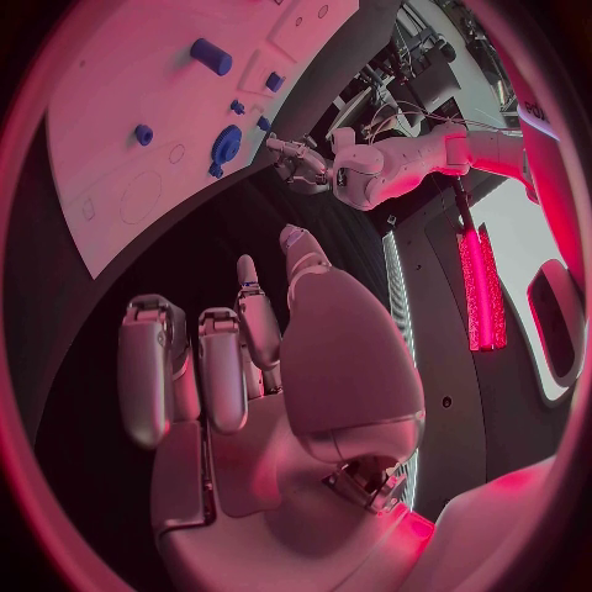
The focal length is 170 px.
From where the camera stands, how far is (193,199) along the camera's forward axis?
28.3 cm

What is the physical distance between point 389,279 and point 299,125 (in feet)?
6.512

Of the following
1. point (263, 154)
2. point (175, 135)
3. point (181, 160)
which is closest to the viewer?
point (175, 135)

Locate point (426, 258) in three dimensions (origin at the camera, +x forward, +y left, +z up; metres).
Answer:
(1.604, -1.625, 0.362)

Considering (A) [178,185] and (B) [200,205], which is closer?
(A) [178,185]

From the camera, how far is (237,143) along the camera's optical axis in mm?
229

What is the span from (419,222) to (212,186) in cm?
273.8

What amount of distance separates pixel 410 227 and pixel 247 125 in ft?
8.880

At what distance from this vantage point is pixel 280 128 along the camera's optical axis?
1.216 ft

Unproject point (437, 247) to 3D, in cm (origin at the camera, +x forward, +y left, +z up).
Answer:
(152.2, -176.1, 47.0)

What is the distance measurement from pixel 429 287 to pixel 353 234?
37.94 inches

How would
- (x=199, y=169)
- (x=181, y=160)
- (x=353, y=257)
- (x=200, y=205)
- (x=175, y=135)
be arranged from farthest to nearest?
(x=353, y=257)
(x=200, y=205)
(x=199, y=169)
(x=181, y=160)
(x=175, y=135)

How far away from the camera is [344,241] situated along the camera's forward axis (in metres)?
1.493

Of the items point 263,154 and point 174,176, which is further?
point 263,154

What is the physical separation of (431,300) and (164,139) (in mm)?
1962

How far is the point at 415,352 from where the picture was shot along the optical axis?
3.966 feet

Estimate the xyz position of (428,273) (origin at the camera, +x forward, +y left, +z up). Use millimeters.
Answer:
(1491, -1541, 203)

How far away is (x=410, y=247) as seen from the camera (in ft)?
6.266

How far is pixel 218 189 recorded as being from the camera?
1.159 feet

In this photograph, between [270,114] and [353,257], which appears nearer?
[270,114]

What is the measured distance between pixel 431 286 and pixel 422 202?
144.2cm

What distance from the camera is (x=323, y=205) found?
1.459 metres

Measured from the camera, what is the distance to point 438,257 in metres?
1.453
